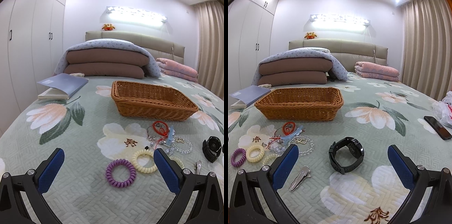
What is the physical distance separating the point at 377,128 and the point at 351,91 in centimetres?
37.0

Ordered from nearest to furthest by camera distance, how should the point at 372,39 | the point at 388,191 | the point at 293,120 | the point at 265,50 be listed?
the point at 388,191
the point at 293,120
the point at 265,50
the point at 372,39

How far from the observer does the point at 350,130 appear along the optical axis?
0.907ft

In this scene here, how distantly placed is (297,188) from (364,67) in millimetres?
1385

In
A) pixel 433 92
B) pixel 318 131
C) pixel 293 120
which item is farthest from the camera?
pixel 433 92

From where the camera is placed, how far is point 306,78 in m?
0.74

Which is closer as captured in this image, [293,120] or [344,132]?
[344,132]

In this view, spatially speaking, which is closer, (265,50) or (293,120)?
(293,120)

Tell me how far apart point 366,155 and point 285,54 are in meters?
0.84

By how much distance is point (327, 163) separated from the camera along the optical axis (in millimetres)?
181

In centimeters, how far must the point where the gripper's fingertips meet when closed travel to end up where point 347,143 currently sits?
7.6

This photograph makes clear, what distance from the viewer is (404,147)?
8.56 inches

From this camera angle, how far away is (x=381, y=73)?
128.6 cm

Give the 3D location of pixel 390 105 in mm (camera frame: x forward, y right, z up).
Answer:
(459, 236, 32)

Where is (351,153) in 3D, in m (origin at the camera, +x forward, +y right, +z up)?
(0.203, 0.023, -0.085)

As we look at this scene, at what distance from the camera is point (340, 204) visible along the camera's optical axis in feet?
0.36

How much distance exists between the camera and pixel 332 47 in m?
1.56

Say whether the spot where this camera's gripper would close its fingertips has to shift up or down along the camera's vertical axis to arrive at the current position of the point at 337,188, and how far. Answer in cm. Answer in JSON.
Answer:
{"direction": "down", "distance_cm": 8.0}

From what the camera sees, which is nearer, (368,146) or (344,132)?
(368,146)

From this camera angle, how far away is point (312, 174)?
0.508 ft

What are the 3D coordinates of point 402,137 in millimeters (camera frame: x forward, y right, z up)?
(251, 173, -70)

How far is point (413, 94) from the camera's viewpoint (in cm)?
79.0

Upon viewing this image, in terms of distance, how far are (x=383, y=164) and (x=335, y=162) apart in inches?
3.81

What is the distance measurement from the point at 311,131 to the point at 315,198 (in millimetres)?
167

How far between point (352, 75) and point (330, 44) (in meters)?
0.73

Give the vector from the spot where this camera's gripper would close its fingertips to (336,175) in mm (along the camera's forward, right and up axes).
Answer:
(31, -13, -68)

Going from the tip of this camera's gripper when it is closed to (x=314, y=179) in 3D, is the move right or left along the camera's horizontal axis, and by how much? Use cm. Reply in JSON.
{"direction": "left", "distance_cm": 4.9}
